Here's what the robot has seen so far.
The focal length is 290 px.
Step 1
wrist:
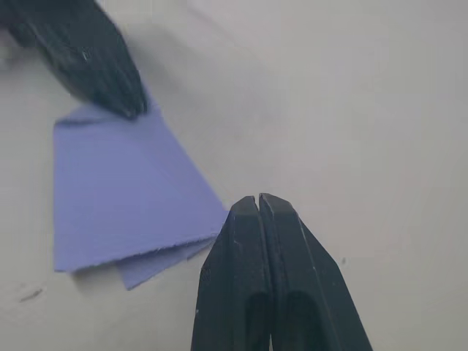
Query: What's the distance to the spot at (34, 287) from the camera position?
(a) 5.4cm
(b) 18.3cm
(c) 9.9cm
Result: c
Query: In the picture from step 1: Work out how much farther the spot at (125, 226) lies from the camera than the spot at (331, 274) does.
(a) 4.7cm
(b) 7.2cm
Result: a
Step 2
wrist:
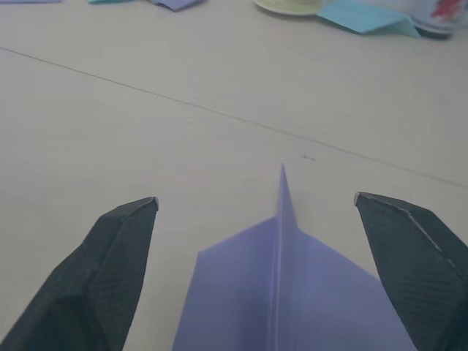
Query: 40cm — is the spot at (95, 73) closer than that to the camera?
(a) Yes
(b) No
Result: a
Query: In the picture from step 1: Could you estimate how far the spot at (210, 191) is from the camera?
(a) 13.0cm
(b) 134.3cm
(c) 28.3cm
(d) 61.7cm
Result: a
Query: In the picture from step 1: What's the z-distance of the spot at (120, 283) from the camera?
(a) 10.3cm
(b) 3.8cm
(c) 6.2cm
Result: a
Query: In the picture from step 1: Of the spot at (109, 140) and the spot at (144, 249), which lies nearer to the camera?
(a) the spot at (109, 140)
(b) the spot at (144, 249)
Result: b
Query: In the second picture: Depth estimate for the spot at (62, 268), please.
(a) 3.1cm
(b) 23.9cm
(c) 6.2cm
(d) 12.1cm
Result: c
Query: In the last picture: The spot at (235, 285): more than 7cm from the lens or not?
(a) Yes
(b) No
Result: a
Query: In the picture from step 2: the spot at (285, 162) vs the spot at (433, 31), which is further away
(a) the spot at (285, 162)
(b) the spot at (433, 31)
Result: b
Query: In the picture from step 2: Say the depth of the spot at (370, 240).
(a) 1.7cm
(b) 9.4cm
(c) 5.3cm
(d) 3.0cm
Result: b
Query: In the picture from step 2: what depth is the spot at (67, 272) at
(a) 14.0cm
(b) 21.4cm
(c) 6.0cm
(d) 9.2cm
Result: c
